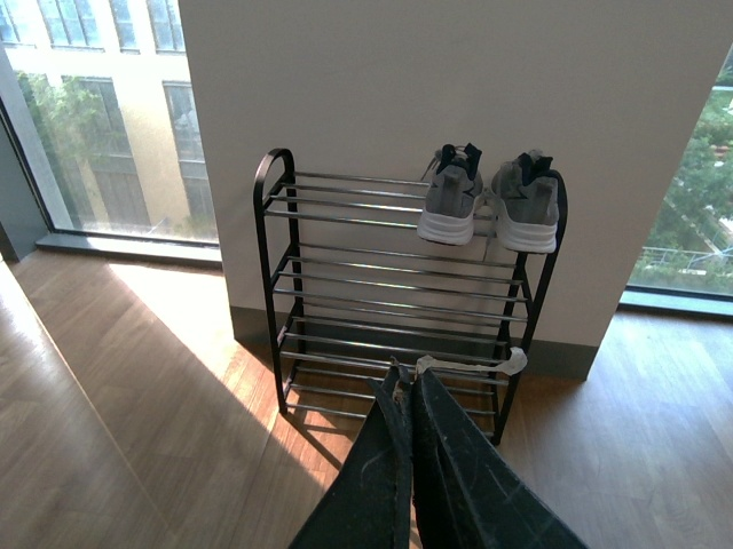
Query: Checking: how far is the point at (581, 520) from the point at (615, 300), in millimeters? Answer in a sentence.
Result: In the real scene, the point at (581, 520) and the point at (615, 300) are separated by 452 mm, point to point.
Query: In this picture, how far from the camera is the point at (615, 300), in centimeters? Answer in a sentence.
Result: The distance from the camera to the point at (615, 300) is 98.3 cm.
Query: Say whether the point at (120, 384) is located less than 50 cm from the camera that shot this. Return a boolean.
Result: false
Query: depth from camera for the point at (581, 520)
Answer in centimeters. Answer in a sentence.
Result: From where the picture was taken, the point at (581, 520) is about 81.3 cm away.
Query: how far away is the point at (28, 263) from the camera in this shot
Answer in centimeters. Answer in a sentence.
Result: The point at (28, 263) lies at roughly 153.5 cm from the camera.
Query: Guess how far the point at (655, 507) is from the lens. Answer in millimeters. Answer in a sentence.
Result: From where the picture was taken, the point at (655, 507) is about 838 mm away.
